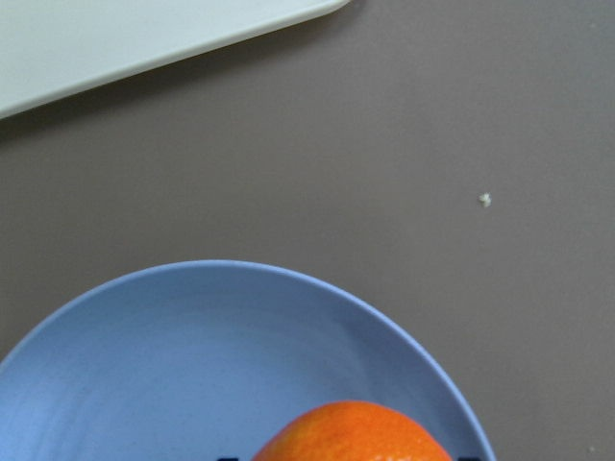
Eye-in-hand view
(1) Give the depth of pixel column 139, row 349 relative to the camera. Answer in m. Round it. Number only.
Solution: 0.20
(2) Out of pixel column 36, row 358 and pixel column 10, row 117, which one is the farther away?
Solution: pixel column 10, row 117
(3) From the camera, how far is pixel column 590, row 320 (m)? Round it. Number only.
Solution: 0.20
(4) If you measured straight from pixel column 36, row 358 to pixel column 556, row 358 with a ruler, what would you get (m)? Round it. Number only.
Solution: 0.22
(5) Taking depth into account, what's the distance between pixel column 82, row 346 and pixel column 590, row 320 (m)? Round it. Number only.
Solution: 0.22
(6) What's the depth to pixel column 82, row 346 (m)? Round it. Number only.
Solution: 0.19
